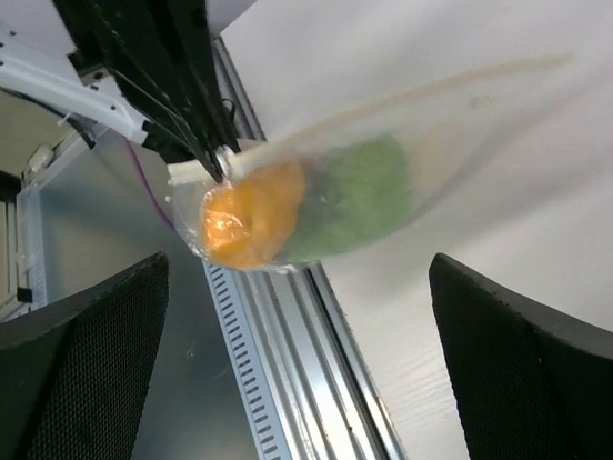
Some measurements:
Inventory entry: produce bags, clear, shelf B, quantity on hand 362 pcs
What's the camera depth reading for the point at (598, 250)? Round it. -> 38 cm
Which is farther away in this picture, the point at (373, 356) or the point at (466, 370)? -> the point at (373, 356)
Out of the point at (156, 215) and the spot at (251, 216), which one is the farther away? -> the point at (156, 215)
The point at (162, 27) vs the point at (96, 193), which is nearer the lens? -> the point at (162, 27)
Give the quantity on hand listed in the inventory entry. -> 362 pcs
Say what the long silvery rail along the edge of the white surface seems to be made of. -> Metal, probably aluminium
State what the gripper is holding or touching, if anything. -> It is holding a see-through bag by its edge.
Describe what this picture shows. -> A black robot gripper holds a see-through bag with orange and green contents near a white surface edged by a silvery rail, with cables and equipment at the left.
